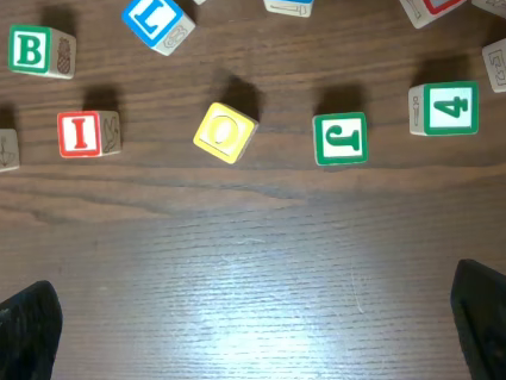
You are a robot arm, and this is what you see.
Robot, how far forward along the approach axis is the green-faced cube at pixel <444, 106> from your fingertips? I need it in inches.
5.7 inches
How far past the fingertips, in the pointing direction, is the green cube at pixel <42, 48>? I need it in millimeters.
185 millimeters
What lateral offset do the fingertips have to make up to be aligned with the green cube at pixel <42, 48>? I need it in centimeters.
Left by 13.2 centimeters
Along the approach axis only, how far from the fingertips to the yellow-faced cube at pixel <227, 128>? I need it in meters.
0.154 meters
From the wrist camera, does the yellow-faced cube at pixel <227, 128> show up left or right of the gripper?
Left
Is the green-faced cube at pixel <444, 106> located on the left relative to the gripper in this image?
No
